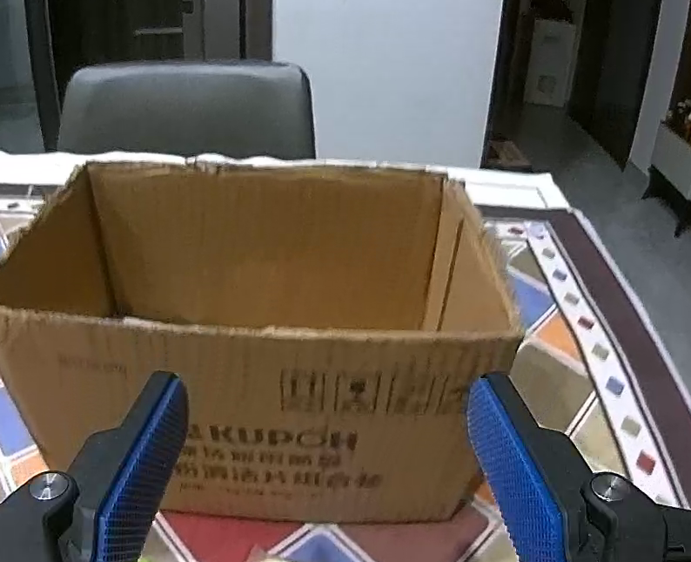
(1) In this picture, how far from the camera is pixel 565,144?
A: 9.1 ft B: 4.2 ft C: 19.6 ft D: 2.0 ft
Solution: A
(2) How far is pixel 63,445 to pixel 565,144?
A: 6.9 ft B: 9.9 ft C: 14.1 ft D: 4.9 ft
Solution: B
(3) Depth to pixel 142,31, please.
A: 9.9 ft B: 6.1 ft
Solution: A
(4) How long would a straight line from pixel 328,114 to pixel 142,31 be?
A: 29.8 ft B: 15.1 ft C: 7.7 ft
Solution: C
